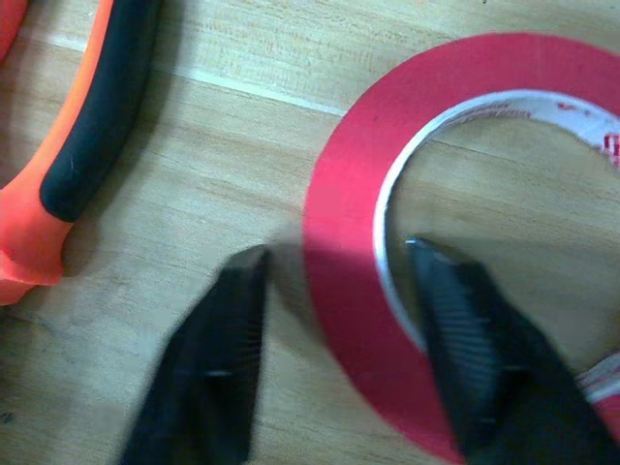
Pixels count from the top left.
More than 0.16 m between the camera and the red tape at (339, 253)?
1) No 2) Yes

1) No

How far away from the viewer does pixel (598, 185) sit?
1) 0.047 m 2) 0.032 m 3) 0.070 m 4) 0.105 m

4) 0.105 m

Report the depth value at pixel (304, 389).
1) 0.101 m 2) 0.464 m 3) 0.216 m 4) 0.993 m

1) 0.101 m

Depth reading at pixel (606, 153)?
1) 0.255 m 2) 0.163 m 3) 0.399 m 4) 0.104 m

4) 0.104 m

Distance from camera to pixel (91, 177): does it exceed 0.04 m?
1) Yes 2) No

1) Yes

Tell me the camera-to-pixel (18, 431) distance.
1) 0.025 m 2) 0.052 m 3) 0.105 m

3) 0.105 m

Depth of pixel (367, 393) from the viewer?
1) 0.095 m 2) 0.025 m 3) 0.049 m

1) 0.095 m

